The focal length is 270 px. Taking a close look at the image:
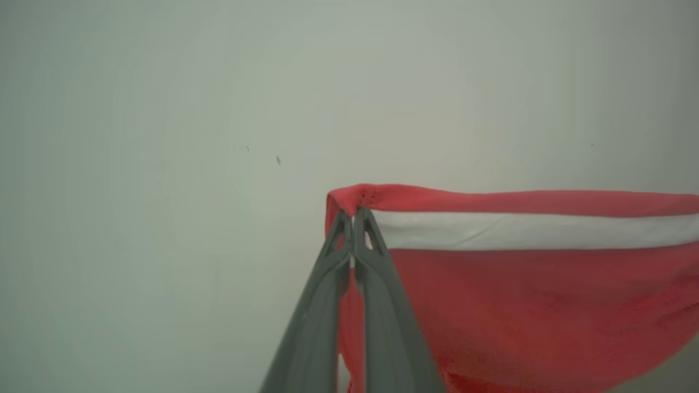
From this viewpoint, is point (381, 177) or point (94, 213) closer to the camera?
point (94, 213)

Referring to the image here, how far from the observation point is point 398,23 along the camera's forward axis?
0.948 ft

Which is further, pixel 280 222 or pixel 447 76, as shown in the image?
pixel 447 76

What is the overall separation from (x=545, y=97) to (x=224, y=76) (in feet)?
1.868

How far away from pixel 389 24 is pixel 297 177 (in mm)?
194

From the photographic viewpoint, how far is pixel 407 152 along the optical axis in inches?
13.50

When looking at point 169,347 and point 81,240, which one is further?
point 169,347

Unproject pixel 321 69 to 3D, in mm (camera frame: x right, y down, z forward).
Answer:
(-29, -144, 273)

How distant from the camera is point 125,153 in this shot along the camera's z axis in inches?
9.21

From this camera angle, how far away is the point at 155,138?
0.784 ft

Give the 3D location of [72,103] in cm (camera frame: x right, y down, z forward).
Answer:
(-23.2, -8.8, 21.0)

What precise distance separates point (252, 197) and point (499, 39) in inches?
18.93

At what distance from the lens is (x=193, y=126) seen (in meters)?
0.247

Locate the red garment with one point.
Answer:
(535, 289)

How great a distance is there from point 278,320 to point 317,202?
162 mm

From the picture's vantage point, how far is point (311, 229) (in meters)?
0.318

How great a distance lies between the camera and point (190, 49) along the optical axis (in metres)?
0.230

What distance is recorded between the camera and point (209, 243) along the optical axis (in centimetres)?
28.2
